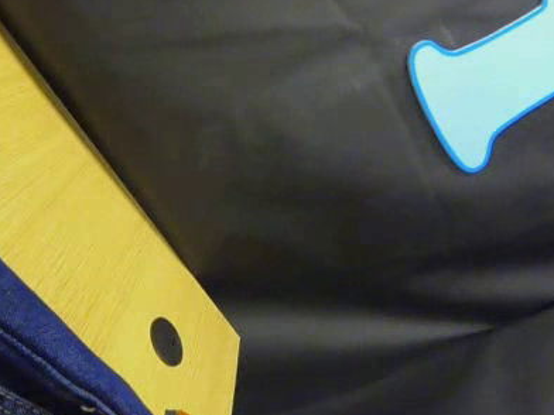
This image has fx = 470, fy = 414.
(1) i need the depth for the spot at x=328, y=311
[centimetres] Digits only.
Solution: 66.7
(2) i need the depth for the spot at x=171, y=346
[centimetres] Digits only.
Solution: 44.2
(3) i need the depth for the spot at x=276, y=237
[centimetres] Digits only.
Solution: 55.0
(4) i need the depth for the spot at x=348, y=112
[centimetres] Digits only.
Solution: 44.4
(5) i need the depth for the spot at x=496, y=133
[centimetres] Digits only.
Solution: 47.4
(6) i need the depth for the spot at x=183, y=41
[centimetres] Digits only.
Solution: 38.5
